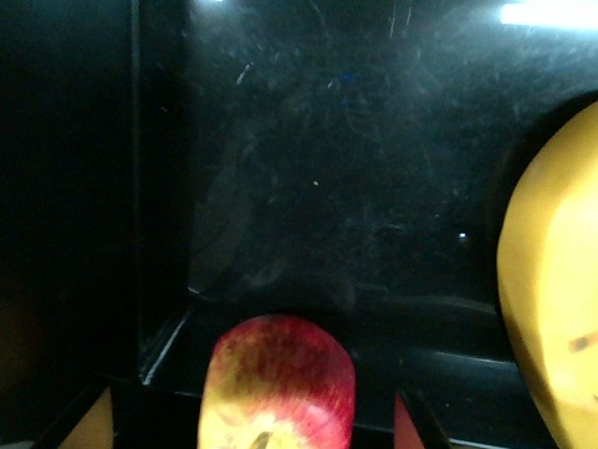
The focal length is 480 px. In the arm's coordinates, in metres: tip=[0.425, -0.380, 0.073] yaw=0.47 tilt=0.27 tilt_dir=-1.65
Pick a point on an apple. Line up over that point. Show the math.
Apple: pixel (277, 394)
Going straight down, the gripper lands at: (264, 377)
Error right in the picture ≈ 0.006 m
Error up in the picture ≈ -0.004 m
Picture right, in the arm's axes = (cos(yaw), sin(yaw)) = (cos(0.47), sin(0.47)) = (0.892, 0.453)
Picture up, in the arm's axes = (-sin(yaw), cos(yaw)) = (-0.453, 0.892)
Move = error right · picture right + error up · picture up = 0.006 · (0.892, 0.453) + (-0.004) · (-0.453, 0.892) = (0.007, -0.001) m
Goal = tip + move = (0.425, -0.380) + (0.007, -0.001) = (0.432, -0.381) m
Distance to move = √(0.007² + (-0.001)²) = 0.007 m
Lined up to begin with (within 0.02 m)? 0.007 < 0.02, so yes
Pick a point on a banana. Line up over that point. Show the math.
Banana: pixel (579, 202)
Going straight down, the gripper lands at: (264, 377)
Error right in the picture ≈ 0.110 m
Error up in the picture ≈ 0.067 m
Picture right, in the arm's axes = (cos(yaw), sin(yaw)) = (cos(0.47), sin(0.47)) = (0.892, 0.453)
Picture up, in the arm's axes = (-sin(yaw), cos(yaw)) = (-0.453, 0.892)
Move = error right · picture right + error up · picture up = 0.110 · (0.892, 0.453) + 0.067 · (-0.453, 0.892) = (0.068, 0.110) m
Goal = tip + move = (0.425, -0.380) + (0.068, 0.110) = (0.493, -0.270) m
Distance to move = √(0.068² + 0.110²) = 0.129 m
Lined up to begin with (within 0.02 m)? 0.129 ≥ 0.02, so no
